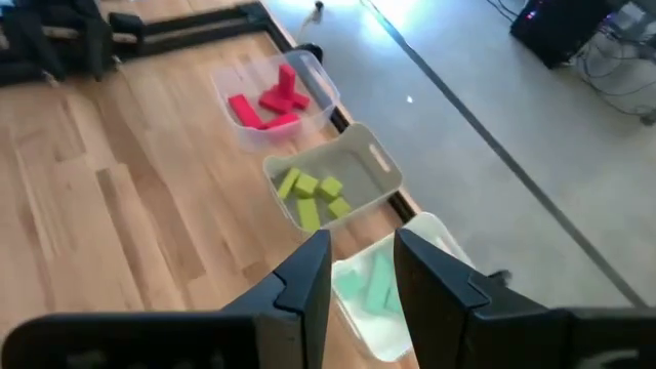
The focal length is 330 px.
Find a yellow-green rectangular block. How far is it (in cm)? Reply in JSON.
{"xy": [294, 172], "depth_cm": 55.6}
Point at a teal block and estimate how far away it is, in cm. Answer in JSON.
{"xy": [381, 277], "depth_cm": 51.5}
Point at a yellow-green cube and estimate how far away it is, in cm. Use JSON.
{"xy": [338, 206], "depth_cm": 54.3}
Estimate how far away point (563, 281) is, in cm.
161.5
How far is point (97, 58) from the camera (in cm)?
41.1
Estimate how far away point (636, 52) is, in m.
2.547
